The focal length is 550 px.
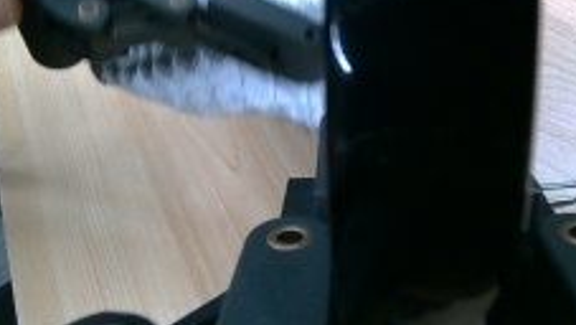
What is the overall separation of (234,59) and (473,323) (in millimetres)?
113

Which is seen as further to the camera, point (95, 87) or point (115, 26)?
point (95, 87)

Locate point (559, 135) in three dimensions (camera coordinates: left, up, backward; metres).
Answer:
(-0.123, 0.012, -0.238)

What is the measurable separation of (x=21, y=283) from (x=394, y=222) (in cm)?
28.5

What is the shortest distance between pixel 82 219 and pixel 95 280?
4.0cm

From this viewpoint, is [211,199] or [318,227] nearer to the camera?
[318,227]

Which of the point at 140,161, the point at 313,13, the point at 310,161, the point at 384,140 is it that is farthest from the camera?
the point at 140,161

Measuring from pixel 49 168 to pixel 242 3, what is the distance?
235 mm

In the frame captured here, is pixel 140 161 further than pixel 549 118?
Yes

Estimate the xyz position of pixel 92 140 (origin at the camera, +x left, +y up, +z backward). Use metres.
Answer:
(0.115, 0.014, -0.346)

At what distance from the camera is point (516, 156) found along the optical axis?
2.27 inches

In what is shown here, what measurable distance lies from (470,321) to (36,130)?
35.1 centimetres

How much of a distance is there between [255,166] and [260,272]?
222mm

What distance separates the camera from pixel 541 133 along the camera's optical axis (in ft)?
0.796

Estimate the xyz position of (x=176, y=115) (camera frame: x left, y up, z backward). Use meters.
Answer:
(0.064, 0.028, -0.333)

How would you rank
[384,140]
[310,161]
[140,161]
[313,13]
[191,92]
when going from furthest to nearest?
1. [140,161]
2. [310,161]
3. [191,92]
4. [313,13]
5. [384,140]

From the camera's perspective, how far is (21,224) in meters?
0.326

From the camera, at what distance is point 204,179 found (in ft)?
0.978

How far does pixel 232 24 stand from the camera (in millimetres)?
153

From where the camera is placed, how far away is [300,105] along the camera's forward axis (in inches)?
6.64

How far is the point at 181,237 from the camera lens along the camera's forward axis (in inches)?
11.13

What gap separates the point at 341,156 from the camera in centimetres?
6.1

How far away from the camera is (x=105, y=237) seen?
0.300 m
